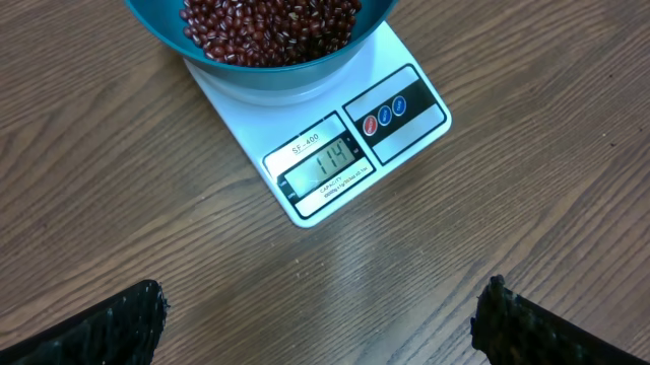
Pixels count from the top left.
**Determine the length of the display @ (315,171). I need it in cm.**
5.1 cm

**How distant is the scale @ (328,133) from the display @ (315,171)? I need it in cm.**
3.1 cm

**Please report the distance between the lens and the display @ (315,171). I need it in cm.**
24.6 cm

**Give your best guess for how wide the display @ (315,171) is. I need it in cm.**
2.0 cm

